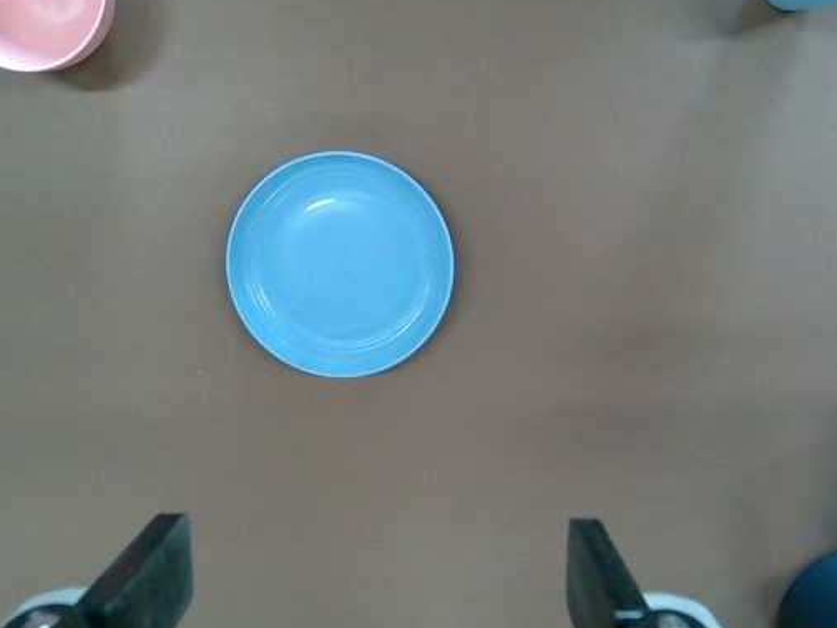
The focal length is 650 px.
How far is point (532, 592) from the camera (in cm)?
63.8
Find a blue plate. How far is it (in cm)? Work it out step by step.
Position in the image: (341, 248)
Edges: (226, 264), (452, 264)
Span in the image = 452 - 226 = 226 px
Real span ≈ 19.9 cm
Distance = focal length × real span / span in the image = 650 × 19.9 / 226 = 57.2 cm
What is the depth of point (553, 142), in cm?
56.6
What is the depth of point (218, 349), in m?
0.598
